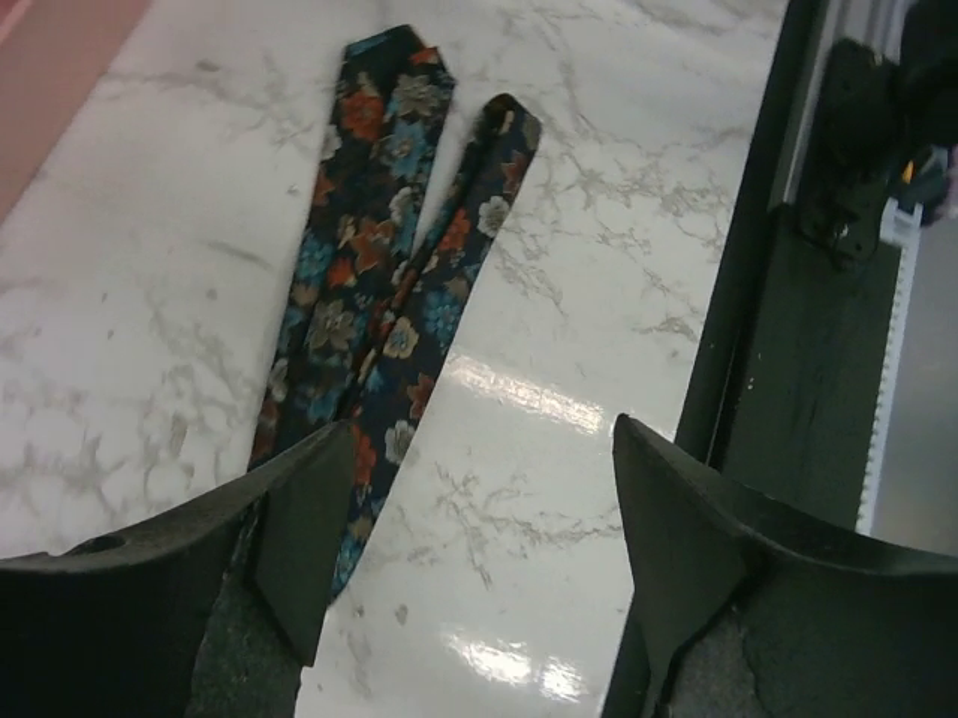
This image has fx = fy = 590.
Operator: Which way is the fabric at x=377, y=302, left or right of the gripper jaws?
Robot: left
Operator: how far forward must the claw go to be level with the fabric at x=377, y=302
Roughly is fine.
Robot: 18 centimeters
